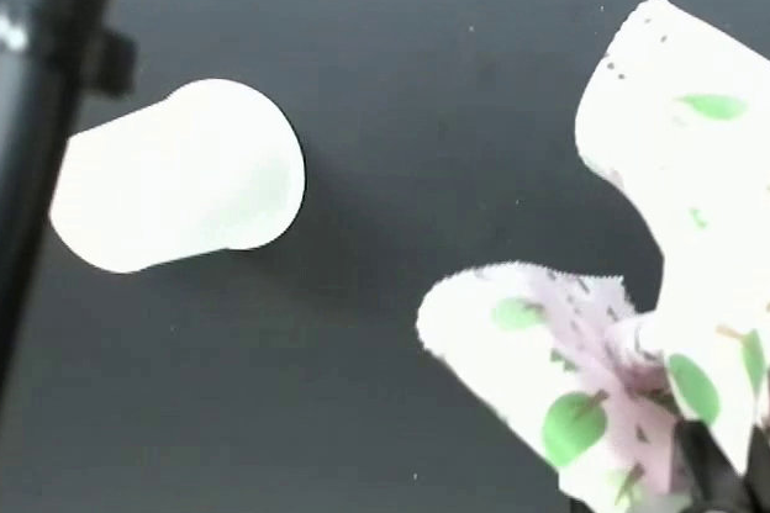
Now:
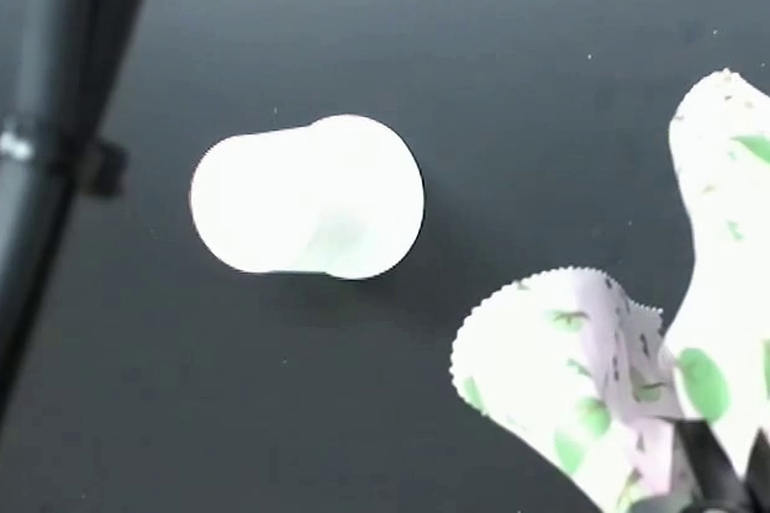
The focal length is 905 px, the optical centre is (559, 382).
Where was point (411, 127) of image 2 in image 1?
[284, 91]
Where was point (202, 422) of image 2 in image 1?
[92, 384]
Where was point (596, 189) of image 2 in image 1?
[483, 164]
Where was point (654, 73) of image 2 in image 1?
[540, 47]
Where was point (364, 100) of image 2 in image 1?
[231, 63]
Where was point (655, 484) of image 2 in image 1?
moved
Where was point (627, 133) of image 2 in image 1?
[514, 107]
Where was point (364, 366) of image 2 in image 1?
[253, 334]
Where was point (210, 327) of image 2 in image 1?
[91, 290]
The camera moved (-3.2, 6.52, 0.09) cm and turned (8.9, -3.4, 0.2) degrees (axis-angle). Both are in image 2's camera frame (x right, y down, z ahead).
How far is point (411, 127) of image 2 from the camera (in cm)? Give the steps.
Match in image 1: (284, 91)
Lens distortion: small
With the camera's turn undone = (284, 91) rotated by (-8.9, 3.4, -0.2) degrees = (350, 244)
Shift in y = 244 − 127 = 117 px
Pixels from centre = 244 − 382 = -138 px
Depth = (focal length × move down − pixels from centre × move ahead) / shift = (905 × 6.52 − (-138) × 0.09) / 117 = (5900.6 − (-12.42)) / 117 = 5913.02 / 117 = 50.5 cm
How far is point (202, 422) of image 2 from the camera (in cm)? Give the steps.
Match in image 1: (92, 384)
Lens distortion: small
With the camera's turn undone = (92, 384) rotated by (-8.9, 3.4, -0.2) degrees = (153, 525)
Shift in y = 525 − 422 = 103 px
Pixels from centre = 525 − 382 = 143 px
Depth = (focal length × move down − pixels from centre × move ahead) / shift = (905 × 6.52 − 143 × 0.09) / 103 = (5900.6 − 12.87) / 103 = 5887.73 / 103 = 57.2 cm
